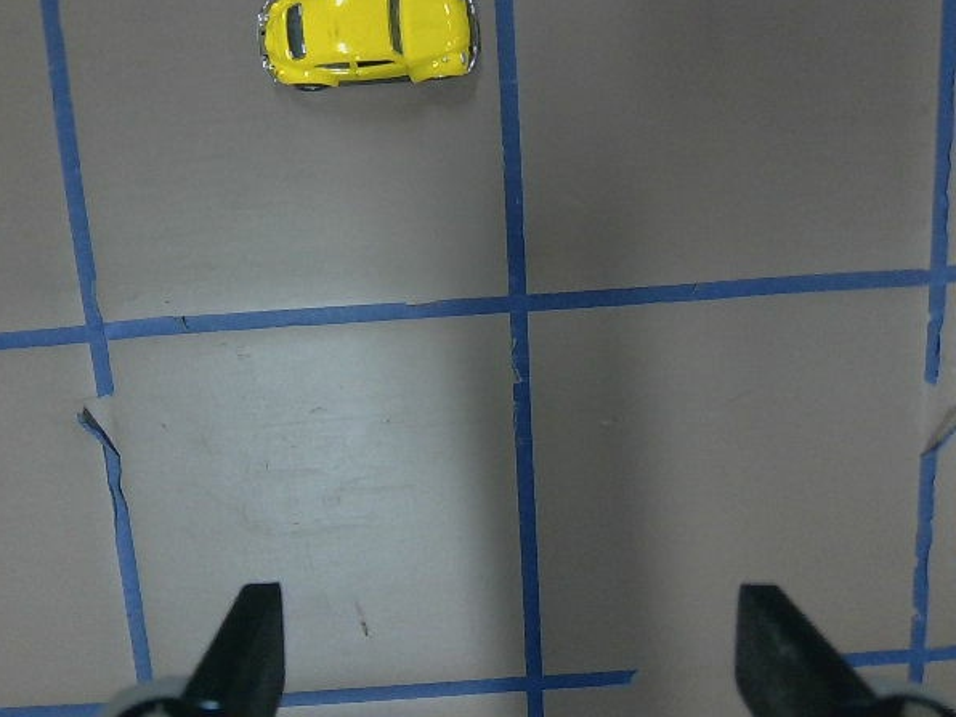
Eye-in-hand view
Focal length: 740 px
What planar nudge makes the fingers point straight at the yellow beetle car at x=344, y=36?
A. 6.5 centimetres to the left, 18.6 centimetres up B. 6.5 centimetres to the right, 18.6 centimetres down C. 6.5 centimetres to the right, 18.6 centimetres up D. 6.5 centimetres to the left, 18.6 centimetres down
A
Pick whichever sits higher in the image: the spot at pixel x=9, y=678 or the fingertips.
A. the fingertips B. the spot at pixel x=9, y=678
A
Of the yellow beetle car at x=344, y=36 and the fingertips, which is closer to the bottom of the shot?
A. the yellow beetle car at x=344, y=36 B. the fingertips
B
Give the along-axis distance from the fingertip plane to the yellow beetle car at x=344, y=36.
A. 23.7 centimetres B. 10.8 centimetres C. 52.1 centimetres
A
